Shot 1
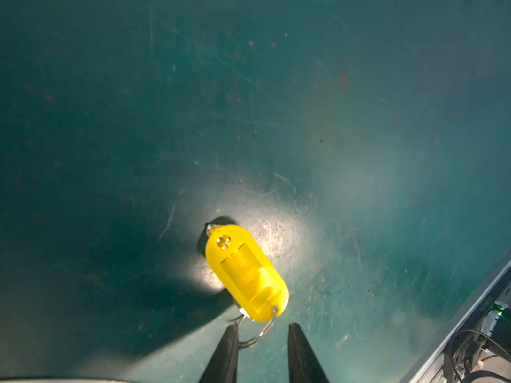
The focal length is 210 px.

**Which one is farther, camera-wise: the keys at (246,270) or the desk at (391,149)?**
desk

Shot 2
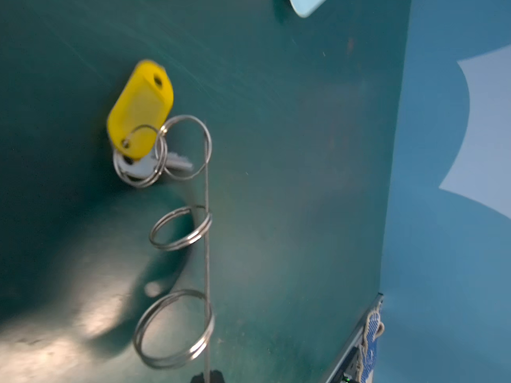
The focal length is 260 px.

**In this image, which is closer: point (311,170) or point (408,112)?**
point (311,170)

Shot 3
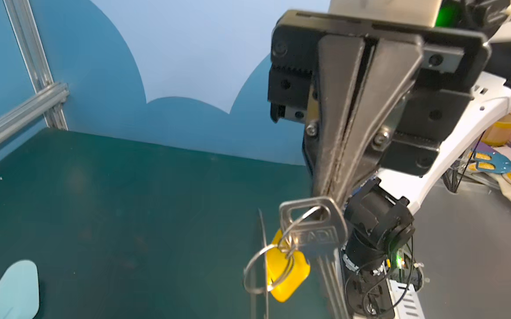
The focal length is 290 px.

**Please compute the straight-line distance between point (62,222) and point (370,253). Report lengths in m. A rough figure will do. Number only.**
0.53

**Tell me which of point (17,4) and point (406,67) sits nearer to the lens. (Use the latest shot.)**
point (406,67)

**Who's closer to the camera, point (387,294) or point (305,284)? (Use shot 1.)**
point (305,284)

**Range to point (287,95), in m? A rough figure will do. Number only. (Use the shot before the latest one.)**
0.24

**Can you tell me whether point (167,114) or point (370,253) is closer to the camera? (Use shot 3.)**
point (370,253)

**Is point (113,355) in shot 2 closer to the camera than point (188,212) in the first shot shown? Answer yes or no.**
no

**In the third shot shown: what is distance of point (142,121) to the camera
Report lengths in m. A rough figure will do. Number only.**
0.76

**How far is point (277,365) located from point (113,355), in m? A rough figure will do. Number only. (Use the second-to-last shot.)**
0.20

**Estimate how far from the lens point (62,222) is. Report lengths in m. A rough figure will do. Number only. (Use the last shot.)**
0.51

